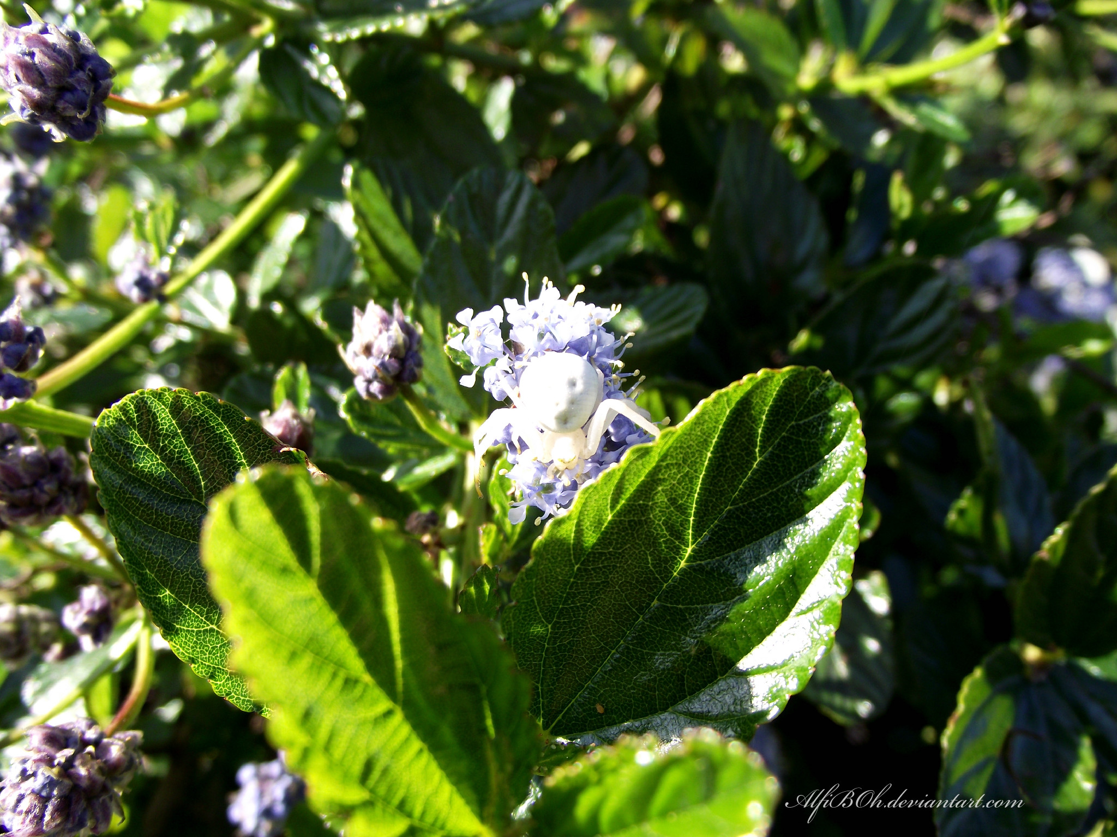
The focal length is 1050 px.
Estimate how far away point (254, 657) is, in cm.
7.8
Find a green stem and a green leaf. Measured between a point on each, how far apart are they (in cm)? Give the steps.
Green stem: pixel (185, 276), depth ~ 14.6 cm
Green leaf: pixel (698, 568), depth ~ 9.8 cm
Gap in the image plane ~ 7.3 cm
Depth gap = 14.6 - 9.8 = 4.8 cm
Distance = sqrt(gap in the image plane**2 + depth gap**2) = sqrt(7.3**2 + 4.8**2) = 8.7 cm
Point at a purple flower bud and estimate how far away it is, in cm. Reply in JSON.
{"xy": [382, 352], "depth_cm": 11.3}
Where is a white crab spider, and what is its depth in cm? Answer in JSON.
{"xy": [561, 412], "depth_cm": 10.0}
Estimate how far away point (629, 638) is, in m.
0.10
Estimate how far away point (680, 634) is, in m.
0.10
